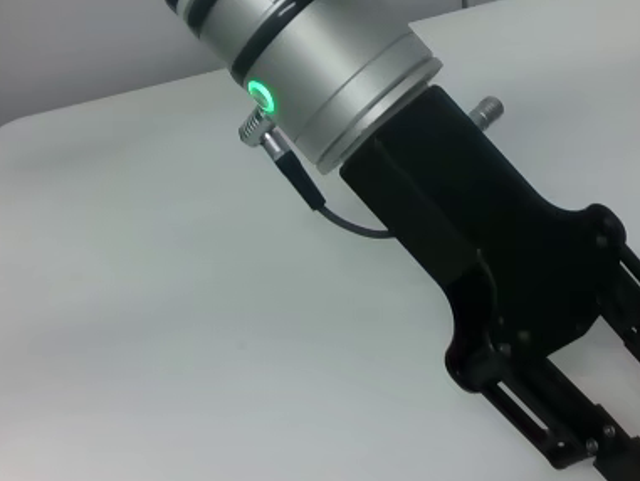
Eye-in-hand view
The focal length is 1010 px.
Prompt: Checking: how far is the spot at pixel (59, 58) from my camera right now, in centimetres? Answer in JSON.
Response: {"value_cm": 65.3}

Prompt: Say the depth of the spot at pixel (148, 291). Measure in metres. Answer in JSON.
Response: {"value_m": 0.491}

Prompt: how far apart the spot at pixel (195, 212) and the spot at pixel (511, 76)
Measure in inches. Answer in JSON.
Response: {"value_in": 7.6}

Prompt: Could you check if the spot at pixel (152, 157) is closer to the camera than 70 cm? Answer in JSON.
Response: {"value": true}

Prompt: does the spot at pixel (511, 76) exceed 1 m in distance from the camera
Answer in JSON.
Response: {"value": false}

